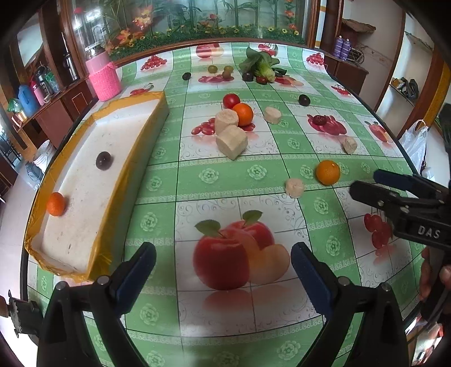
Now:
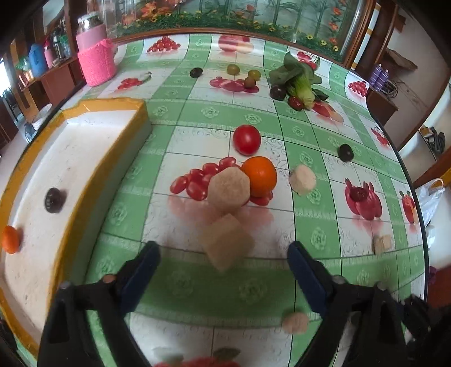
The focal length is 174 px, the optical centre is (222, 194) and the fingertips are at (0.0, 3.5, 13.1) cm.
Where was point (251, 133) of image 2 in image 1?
[233, 97]
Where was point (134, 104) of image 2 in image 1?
[156, 95]
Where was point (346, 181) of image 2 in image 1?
[307, 116]
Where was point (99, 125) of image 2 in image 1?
[128, 117]
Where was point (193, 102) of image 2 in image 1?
[191, 92]
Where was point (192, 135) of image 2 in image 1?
[197, 108]
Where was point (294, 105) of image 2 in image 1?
[261, 81]
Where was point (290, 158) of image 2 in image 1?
[262, 108]
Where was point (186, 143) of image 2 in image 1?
[194, 112]
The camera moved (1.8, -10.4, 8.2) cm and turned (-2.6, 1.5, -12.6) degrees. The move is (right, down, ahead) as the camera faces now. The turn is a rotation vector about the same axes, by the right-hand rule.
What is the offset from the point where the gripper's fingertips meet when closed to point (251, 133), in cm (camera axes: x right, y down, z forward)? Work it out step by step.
Match in image 1: (233, 97)
Lens distortion: too large to triangulate
Depth ~ 16.4 cm
Right of the camera ~ 2.9 cm
Down from the camera ~ -6.1 cm
Offset = (right, down, depth) - fingertips = (2.9, -6.1, 16.4) - (0.0, 3.5, 13.1) = (2.9, -9.6, 3.3) cm
Would the fingertips close on that exact spot? no
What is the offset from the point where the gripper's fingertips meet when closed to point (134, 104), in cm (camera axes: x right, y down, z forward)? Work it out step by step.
Match in image 1: (156, 95)
Lens distortion: too large to triangulate
Depth ~ 14.9 cm
Right of the camera ~ -9.4 cm
Down from the camera ~ -9.5 cm
Offset = (right, down, depth) - fingertips = (-9.4, -9.5, 14.9) - (0.0, 3.5, 13.1) = (-9.4, -13.0, 1.8) cm
Would the fingertips close on that exact spot? no
